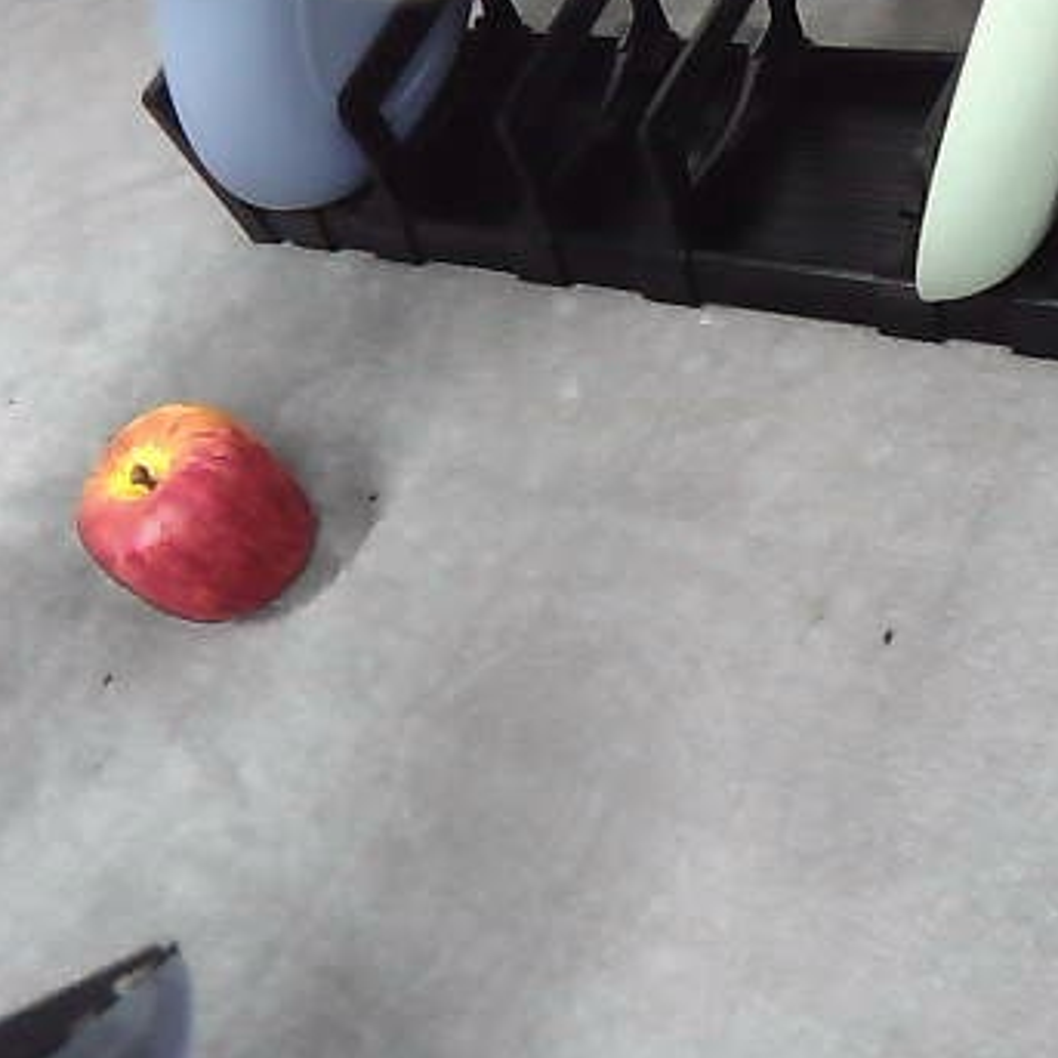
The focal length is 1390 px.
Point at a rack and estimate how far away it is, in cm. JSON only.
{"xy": [714, 165], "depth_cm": 50.5}
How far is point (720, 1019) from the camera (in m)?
0.391
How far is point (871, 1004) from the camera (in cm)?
38.0
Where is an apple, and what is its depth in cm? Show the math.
Location: (192, 516)
Endpoints: (114, 438), (273, 597)
Size in the image = √((273 − 114)² + (597 − 438)²) = 225 px
True size ≈ 7.5 cm
Depth = focal length × true size ÷ size in the image = 1390 × 7.5 ÷ 225 = 46.3 cm
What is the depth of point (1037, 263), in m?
0.433
